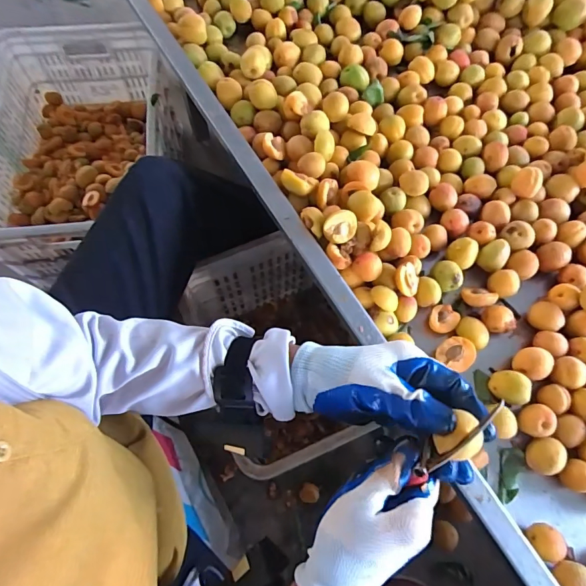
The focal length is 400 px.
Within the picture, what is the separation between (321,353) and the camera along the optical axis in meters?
0.350

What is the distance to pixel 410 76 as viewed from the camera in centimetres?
64.6

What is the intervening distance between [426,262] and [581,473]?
29.9cm

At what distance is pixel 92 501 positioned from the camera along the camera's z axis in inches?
10.58

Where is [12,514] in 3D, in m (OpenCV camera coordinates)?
(-0.160, 0.126, 0.224)

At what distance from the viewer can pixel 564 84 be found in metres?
0.656

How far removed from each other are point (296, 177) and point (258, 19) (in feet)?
1.196

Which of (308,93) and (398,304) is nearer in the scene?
(398,304)

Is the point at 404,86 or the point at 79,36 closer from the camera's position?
the point at 404,86

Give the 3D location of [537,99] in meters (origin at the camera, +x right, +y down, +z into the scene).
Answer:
(0.381, -0.301, 0.647)

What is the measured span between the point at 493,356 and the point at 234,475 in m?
0.546

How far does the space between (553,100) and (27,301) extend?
0.784 m

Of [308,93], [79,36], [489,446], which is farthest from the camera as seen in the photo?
[79,36]

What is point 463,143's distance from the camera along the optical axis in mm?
603

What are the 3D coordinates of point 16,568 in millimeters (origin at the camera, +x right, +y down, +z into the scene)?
(-145, 145, 206)

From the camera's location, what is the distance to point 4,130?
0.877 meters

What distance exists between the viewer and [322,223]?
1.646ft

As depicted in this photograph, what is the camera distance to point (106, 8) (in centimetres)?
129.6

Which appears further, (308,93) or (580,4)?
(580,4)

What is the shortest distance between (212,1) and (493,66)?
19.04 inches

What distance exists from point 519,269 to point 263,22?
0.573 metres

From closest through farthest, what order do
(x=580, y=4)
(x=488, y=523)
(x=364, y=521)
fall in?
(x=364, y=521) < (x=488, y=523) < (x=580, y=4)

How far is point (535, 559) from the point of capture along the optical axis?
0.376 m
